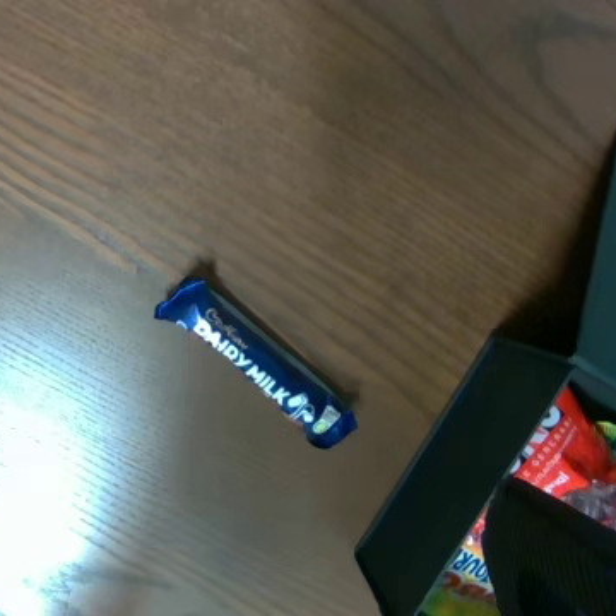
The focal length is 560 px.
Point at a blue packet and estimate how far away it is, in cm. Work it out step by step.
Pixel: (197, 308)
Opposite edges: (173, 292), (348, 434)
Size in pixels = √((348 - 173)² + (434 - 292)²) = 225 px
Actual size ≈ 14.3 cm
Depth = focal length × actual size / size in pixels = 560 × 14.3 / 225 = 35.6 cm
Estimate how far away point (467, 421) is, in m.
0.35
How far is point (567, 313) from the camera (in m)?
0.38
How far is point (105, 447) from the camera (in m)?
0.37
